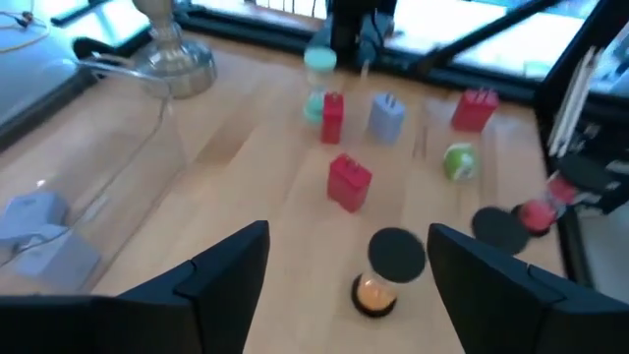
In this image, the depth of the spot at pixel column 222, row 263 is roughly 7.3 centimetres.
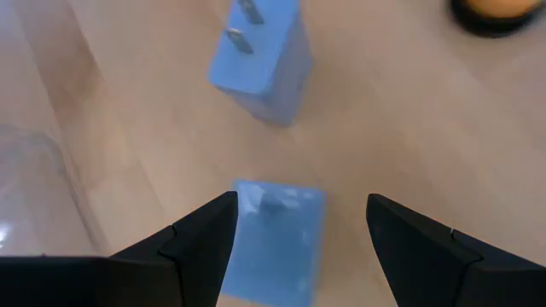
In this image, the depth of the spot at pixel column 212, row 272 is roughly 7.9 centimetres.
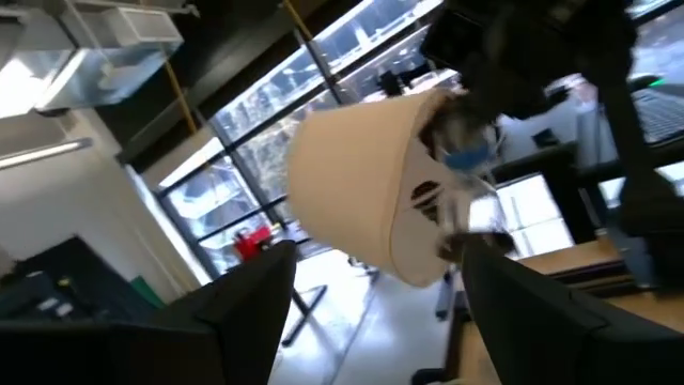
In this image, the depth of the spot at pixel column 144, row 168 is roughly 464.0 centimetres.
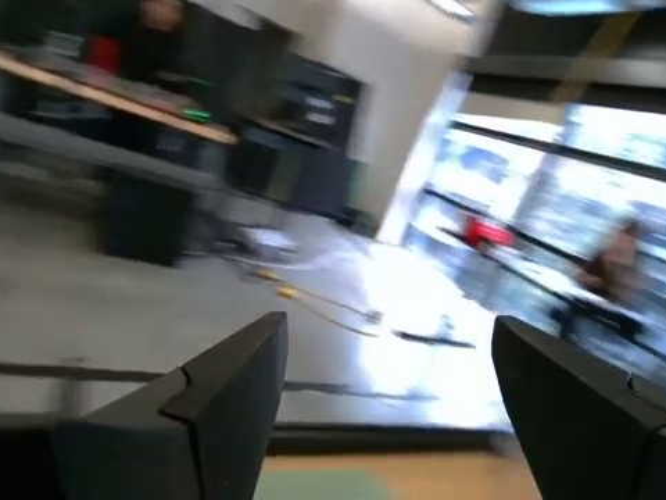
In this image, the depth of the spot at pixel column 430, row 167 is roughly 541.4 centimetres.
